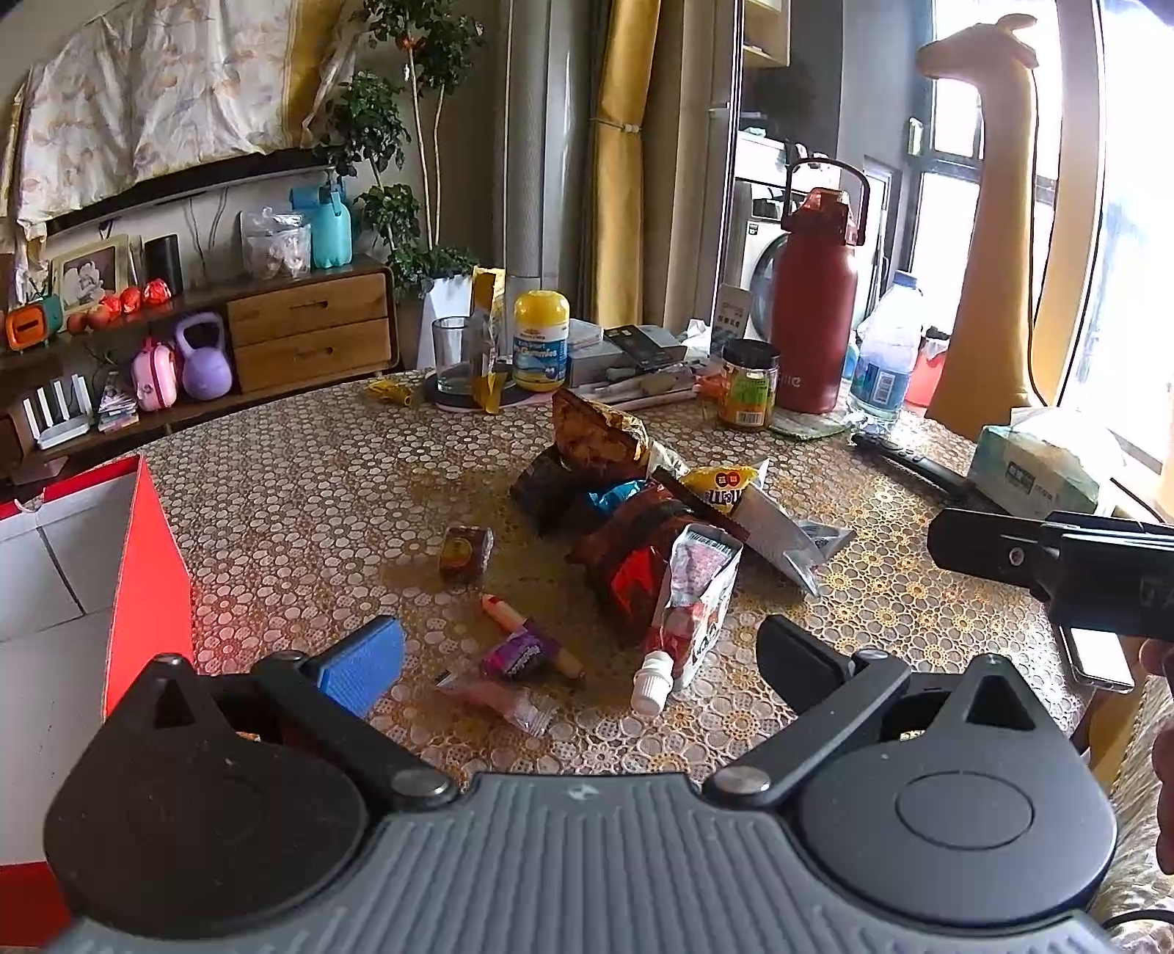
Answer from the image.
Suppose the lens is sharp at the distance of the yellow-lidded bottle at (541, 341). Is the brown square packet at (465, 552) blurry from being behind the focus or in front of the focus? in front of the focus
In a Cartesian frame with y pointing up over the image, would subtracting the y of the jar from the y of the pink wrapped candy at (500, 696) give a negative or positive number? negative
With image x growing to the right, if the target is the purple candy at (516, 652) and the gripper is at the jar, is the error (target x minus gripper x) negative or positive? negative
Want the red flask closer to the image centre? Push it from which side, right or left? right
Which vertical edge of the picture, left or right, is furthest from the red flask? left
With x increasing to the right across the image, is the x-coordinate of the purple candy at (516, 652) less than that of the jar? yes
